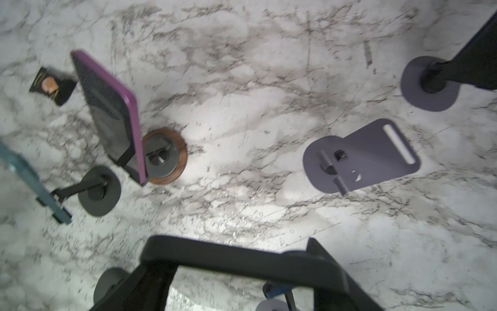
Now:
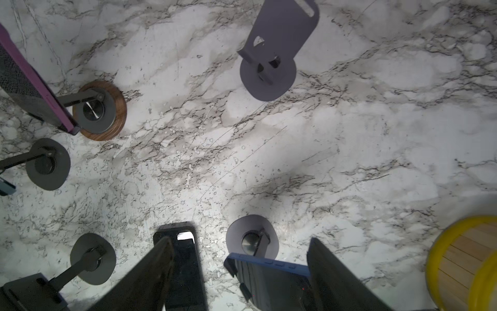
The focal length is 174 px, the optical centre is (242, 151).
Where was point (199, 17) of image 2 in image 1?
[274, 97]
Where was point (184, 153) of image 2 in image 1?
[232, 219]
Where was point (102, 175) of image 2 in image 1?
[147, 216]
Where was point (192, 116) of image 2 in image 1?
[247, 185]
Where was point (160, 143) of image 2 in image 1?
[210, 202]
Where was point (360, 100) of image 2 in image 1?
[420, 218]
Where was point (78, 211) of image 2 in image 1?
[113, 245]
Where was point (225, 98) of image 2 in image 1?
[284, 178]
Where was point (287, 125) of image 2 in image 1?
[340, 221]
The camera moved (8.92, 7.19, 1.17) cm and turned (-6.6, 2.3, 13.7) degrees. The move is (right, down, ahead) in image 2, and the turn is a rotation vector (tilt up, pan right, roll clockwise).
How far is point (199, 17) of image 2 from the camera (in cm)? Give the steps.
Same point in image 1: (274, 97)
Lens distortion: small, but non-square pixels can throw off triangulation
Depth ≈ 28.6 cm
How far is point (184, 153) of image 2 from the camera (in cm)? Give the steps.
Same point in image 1: (232, 219)
Lens distortion: small
Corrected for the turn = (232, 219) rotated by (6.6, -2.3, -13.7) degrees = (239, 198)
Parallax in x = 239 - 184 = 55 px
Pixels from centre = 239 - 242 = -3 px
Depth = (focal length * move right - pixels from centre * move ahead) / parallax = (174 * 8.92 - (-3) * 1.17) / 55 = (1552.08 - (-3.51)) / 55 = 1555.59 / 55 = 28.3 cm
